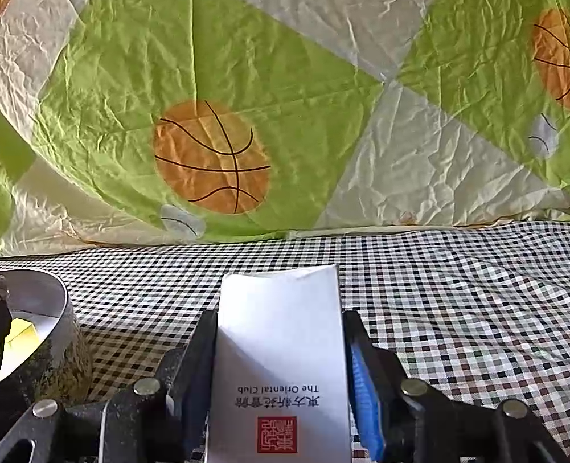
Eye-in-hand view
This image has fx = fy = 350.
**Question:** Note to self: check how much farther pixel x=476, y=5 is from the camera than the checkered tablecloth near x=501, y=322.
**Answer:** About 8.8 centimeters further away.

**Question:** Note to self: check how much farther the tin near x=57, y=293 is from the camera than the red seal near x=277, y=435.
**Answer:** About 19.9 centimeters further away.

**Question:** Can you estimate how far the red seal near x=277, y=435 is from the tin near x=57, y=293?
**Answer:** My estimate is 29.3 centimeters.

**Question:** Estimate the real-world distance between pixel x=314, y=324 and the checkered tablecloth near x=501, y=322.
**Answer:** It comes to 24.9 centimeters.

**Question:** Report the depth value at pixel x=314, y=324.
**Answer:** Around 10.1 centimeters.

